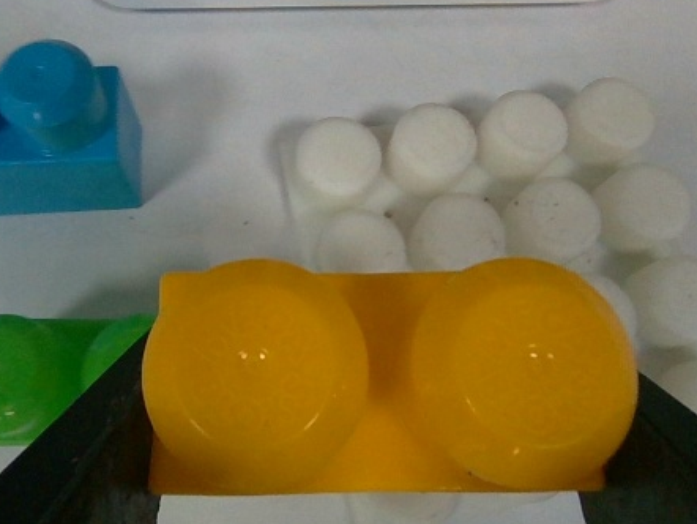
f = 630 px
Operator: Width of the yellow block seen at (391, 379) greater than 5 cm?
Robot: No.
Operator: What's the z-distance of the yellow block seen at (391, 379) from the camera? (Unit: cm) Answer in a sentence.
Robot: I'd estimate 8 cm.
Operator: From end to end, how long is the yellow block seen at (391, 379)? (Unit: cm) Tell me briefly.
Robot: 6 cm end to end.
